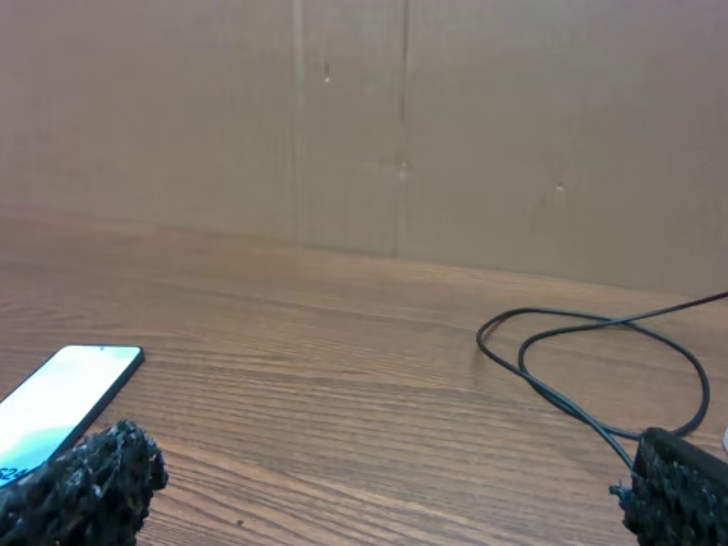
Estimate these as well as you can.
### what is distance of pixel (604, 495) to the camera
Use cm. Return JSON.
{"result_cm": 30.1}

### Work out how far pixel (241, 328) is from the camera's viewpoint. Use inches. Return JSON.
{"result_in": 19.5}

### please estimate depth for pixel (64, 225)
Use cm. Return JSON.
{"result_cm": 77.7}

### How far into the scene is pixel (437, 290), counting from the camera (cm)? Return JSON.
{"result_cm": 56.4}

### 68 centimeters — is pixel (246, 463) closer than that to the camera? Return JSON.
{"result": true}

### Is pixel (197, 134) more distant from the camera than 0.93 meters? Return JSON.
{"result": false}

